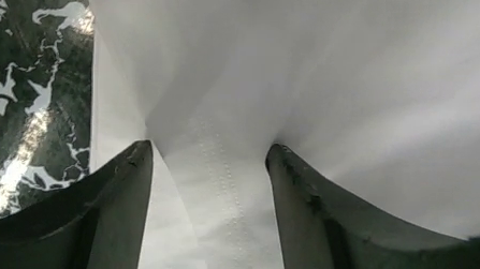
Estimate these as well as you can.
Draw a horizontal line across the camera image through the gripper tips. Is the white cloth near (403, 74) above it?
Yep.
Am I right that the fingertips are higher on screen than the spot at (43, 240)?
Yep.
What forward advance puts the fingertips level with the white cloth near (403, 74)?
That'd be 9 millimeters.
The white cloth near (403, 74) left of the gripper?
nope
